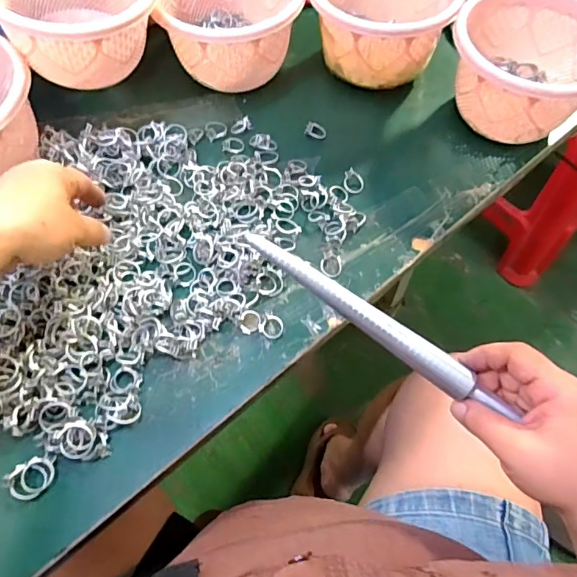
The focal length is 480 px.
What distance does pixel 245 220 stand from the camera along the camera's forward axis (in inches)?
17.26

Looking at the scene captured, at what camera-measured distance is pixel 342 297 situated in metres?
0.324

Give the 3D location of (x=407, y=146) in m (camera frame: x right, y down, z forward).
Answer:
(0.119, -0.140, 0.489)

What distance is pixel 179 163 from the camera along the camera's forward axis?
1.540 feet

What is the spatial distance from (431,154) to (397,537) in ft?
1.153

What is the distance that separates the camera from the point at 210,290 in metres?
0.405

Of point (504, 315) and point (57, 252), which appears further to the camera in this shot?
point (504, 315)

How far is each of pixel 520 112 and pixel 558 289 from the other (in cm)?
92.4

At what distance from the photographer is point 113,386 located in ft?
1.200

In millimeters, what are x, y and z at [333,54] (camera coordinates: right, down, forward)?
(45, -233, 498)

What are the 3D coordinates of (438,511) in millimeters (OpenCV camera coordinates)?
(146, 217, 454)

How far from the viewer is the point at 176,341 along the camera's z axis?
1.232ft

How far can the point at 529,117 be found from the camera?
0.438 m

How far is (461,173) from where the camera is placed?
470 mm

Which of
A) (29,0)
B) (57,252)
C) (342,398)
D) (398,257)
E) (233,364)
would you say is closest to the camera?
(57,252)

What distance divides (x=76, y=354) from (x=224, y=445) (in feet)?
2.461

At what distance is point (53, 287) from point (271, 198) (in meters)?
0.201

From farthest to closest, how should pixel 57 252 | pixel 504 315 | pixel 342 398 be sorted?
pixel 504 315, pixel 342 398, pixel 57 252

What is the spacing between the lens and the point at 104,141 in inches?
18.77

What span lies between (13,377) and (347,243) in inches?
11.28

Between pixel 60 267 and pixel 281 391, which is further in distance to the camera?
pixel 281 391

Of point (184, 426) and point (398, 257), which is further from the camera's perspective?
point (398, 257)

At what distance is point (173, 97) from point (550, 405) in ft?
1.519
